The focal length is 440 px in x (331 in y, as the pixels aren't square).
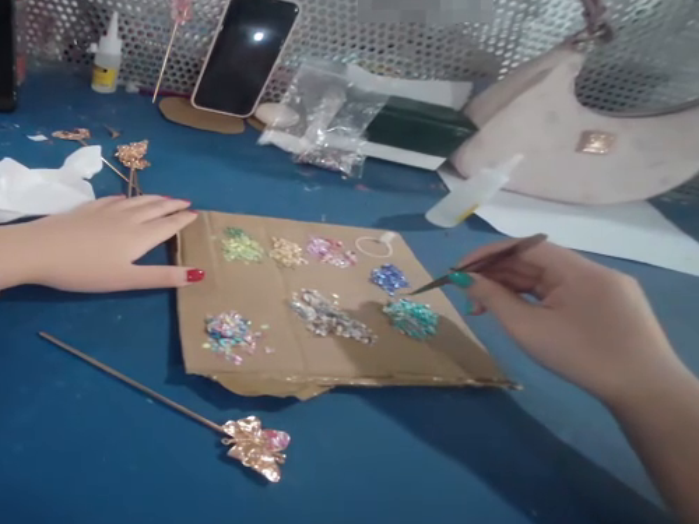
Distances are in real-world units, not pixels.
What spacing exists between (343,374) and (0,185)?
0.867 ft

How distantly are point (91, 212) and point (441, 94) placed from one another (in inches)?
17.76

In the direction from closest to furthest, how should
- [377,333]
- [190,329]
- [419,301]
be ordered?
[190,329] < [377,333] < [419,301]

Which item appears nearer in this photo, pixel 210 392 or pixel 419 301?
pixel 210 392

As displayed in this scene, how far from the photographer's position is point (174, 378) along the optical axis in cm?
22.1

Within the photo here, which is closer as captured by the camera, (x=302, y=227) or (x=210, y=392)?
(x=210, y=392)

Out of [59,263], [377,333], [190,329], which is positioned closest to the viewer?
[59,263]

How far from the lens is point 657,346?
11.63 inches

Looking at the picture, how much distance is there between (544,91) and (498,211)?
6.16 inches

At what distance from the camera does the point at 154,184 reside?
343mm

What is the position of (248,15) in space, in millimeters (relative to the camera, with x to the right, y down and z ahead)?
(-93, -331, 441)

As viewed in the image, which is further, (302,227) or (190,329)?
(302,227)

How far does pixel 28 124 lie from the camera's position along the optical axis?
1.096 ft

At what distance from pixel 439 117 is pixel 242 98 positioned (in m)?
0.225

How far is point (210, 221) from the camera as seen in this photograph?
0.332m

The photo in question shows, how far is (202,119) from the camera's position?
0.485 metres

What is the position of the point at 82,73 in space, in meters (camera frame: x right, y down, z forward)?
(-0.317, -0.327, 0.480)

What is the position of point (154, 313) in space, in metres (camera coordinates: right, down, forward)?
(-0.108, 0.042, 0.245)

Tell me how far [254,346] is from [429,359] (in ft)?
0.370

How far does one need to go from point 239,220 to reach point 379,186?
208mm

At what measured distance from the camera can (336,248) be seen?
0.374 m

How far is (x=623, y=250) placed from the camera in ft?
2.039

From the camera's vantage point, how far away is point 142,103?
46.0cm
